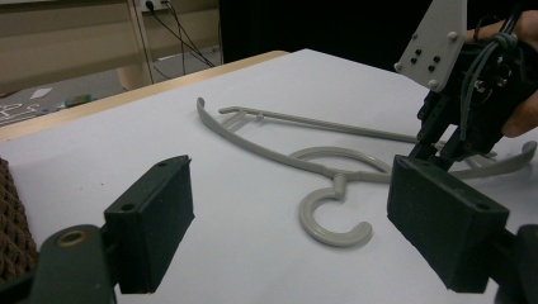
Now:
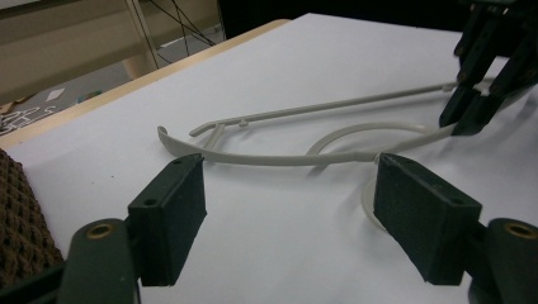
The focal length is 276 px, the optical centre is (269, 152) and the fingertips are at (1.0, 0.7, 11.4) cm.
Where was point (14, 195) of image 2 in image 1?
[2, 194]
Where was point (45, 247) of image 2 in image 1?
[26, 250]
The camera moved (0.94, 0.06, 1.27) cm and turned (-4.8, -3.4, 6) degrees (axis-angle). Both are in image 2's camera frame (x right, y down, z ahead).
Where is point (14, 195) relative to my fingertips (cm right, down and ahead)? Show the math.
In image 1: (2, 194)
Lens distortion: small
Without the rotation = (2, 194) rotated by (4.8, 3.4, -6) degrees = (39, 194)
Shift in x = 39 - 14 = 25 px
Pixels from centre = 39 - 269 = -230 px
Depth = (focal length * move right - pixels from centre * move ahead) / shift = (276 * 0.94 - (-230) * 1.27) / 25 = (259.44 - (-292.1)) / 25 = 551.54 / 25 = 22.1 cm
Right of the camera: about -20.6 cm
Down from the camera: about 3.5 cm
Offset = (right, down, depth) - fingertips = (-20.6, 3.5, 22.1) - (1.0, 0.7, 11.4) = (-21.6, 2.8, 10.7) cm
Between the fingers? no
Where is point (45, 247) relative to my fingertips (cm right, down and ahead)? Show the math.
In image 1: (26, 250)
Lens distortion: small
Without the rotation = (26, 250) rotated by (4.8, 3.4, -6) degrees = (69, 243)
Shift in x = 69 - 45 = 24 px
Pixels from centre = 69 - 269 = -200 px
Depth = (focal length * move right - pixels from centre * move ahead) / shift = (276 * 0.94 - (-200) * 1.27) / 24 = (259.44 - (-254)) / 24 = 513.44 / 24 = 21.4 cm
Right of the camera: about -17.6 cm
Down from the camera: about 7.5 cm
Offset = (right, down, depth) - fingertips = (-17.6, 7.5, 21.4) - (1.0, 0.7, 11.4) = (-18.6, 6.8, 10.0) cm
Between the fingers? no
